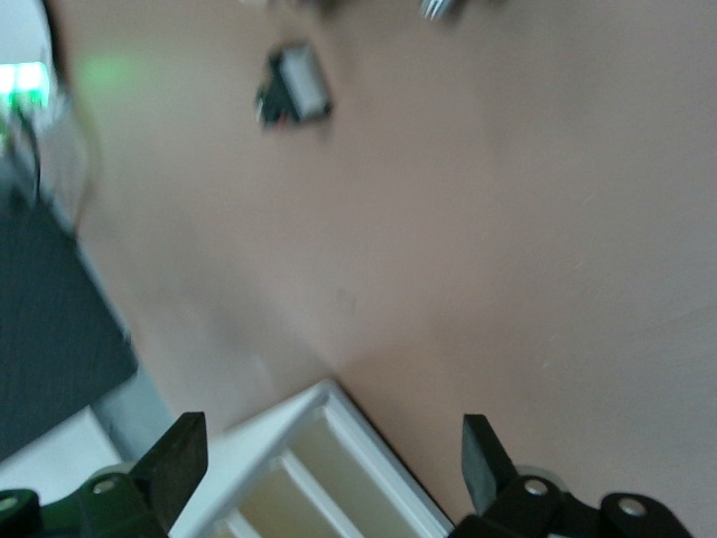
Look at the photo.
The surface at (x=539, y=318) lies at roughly 12 inches from the camera.
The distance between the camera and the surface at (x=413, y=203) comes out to 12 inches.
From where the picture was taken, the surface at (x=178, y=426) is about 5 inches away.
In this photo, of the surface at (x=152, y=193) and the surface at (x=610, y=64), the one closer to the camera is the surface at (x=610, y=64).
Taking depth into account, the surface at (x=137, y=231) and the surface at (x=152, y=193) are 3 inches apart.
